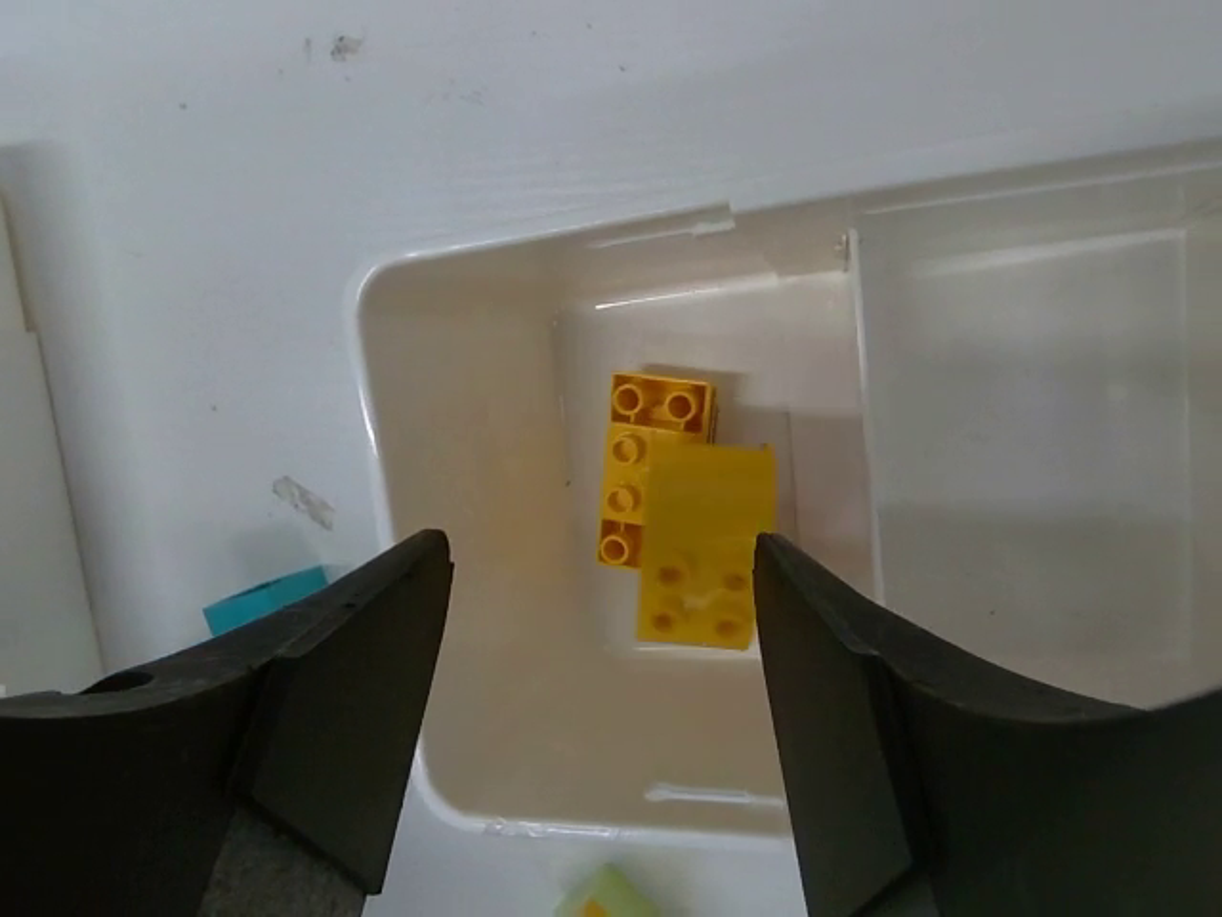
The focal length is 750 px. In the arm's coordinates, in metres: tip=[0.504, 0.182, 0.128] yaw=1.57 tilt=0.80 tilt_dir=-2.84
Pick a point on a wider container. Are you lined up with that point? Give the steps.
Wider container: at (480, 763)
Going straight down, the gripper lands at: (679, 494)
Gap right in the image ≈ -0.041 m
Gap up in the image ≈ -0.064 m
Image right, in the arm's axes = (cos(yaw), sin(yaw)) = (cos(1.57), sin(1.57)) = (0.001, 1.000)
Image up, in the arm's axes = (-sin(yaw), cos(yaw)) = (-1.000, 0.001)
Move = gap right × image right + gap up × image up = -0.041 × (0.001, 1.000) + (-0.064) × (-1.000, 0.001) = (0.064, -0.041) m
Goal = tip + move = (0.504, 0.182) + (0.064, -0.041) = (0.568, 0.141) m
Length of the move = √(0.064² + (-0.041)²) = 0.076 m
Lined up (within 0.02 m)? 0.076 ≥ 0.02, so no
